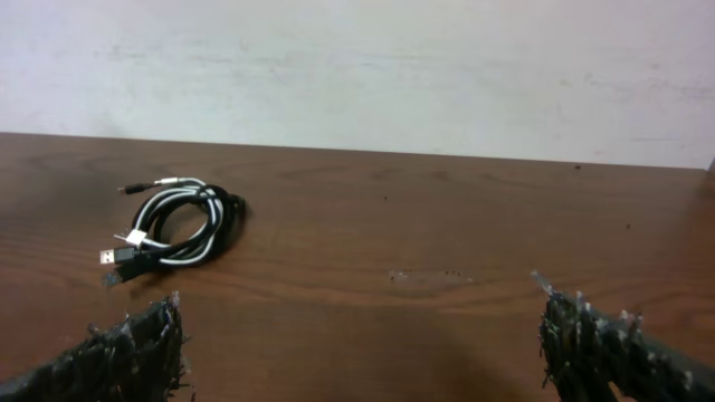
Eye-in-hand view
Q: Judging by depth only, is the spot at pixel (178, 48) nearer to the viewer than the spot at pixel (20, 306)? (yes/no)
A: no
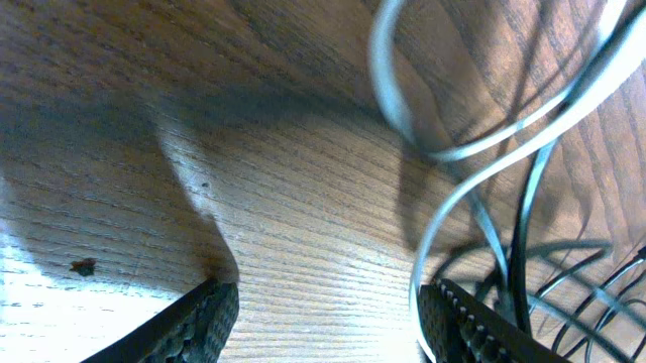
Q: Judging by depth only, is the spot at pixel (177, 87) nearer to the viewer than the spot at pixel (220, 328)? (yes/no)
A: yes
